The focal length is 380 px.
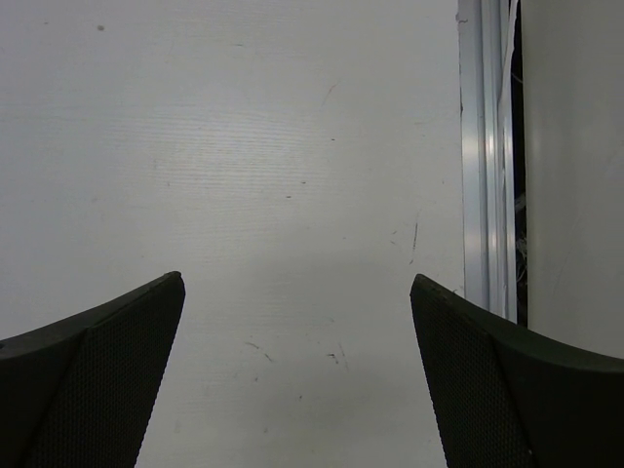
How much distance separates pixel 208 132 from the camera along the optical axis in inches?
15.92

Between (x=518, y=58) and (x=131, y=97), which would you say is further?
(x=518, y=58)

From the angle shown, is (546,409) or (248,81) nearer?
(546,409)

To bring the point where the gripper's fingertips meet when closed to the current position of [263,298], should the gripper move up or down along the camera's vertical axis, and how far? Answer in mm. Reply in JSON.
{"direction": "down", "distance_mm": 46}

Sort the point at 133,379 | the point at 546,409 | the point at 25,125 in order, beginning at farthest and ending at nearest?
the point at 25,125
the point at 133,379
the point at 546,409

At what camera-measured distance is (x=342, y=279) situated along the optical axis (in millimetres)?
411

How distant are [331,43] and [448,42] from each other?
0.131 meters

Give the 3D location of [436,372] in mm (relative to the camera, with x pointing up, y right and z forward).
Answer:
(-42, 39, 119)

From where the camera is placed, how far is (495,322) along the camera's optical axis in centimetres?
9.6

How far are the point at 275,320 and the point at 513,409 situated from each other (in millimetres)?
346

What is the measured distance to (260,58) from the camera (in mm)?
408

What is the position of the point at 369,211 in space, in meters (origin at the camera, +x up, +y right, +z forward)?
(0.031, 0.061, 0.413)

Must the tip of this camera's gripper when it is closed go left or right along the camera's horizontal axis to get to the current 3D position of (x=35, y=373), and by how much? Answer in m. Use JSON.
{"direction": "left", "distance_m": 0.045}

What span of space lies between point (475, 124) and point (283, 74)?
8.65 inches

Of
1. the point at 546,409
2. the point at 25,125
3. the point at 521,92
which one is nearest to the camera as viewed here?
the point at 546,409

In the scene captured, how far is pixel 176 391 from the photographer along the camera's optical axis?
0.400m

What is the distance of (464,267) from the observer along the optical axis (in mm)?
420

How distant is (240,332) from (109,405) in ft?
1.031

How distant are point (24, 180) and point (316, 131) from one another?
0.310 meters

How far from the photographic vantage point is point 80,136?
1.301 feet

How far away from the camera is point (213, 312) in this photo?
1.322 ft

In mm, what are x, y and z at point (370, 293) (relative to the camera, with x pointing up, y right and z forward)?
(-58, 62, 413)

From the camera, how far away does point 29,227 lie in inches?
15.49

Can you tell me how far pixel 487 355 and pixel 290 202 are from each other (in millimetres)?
337

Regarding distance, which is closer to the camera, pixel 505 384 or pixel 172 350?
pixel 505 384

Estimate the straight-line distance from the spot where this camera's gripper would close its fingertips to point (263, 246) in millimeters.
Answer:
261

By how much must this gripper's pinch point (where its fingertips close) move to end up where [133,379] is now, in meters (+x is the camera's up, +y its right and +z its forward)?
(-0.023, -0.045, -0.041)
